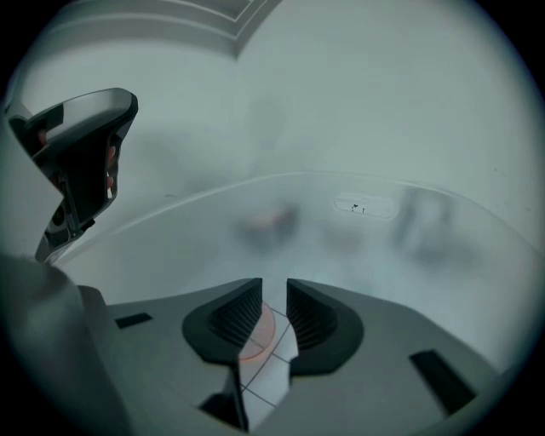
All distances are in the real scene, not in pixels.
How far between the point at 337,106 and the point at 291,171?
0.908ft

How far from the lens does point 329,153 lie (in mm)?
379

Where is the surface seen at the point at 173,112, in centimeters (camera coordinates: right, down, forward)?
(-36.1, -37.0, 31.4)

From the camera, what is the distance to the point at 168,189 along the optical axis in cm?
37.7

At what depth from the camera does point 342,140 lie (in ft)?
1.101

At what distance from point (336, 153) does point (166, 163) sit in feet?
1.892

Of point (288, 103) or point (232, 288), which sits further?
point (288, 103)

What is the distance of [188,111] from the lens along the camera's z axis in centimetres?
35.2

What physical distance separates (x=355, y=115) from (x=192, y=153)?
22.39 inches

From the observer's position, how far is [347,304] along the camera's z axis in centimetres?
5.8

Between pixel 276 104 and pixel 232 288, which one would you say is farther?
pixel 276 104

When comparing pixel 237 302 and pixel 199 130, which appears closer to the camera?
pixel 237 302

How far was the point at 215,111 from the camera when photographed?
1.396ft

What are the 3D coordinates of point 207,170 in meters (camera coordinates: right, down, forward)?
(-0.271, -0.184, 0.474)

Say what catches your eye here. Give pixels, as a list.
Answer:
- pink round (260, 335)
- frosted basket wall (341, 230)

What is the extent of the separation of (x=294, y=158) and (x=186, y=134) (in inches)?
16.46

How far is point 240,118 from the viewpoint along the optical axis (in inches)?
20.42

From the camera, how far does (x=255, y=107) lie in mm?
454
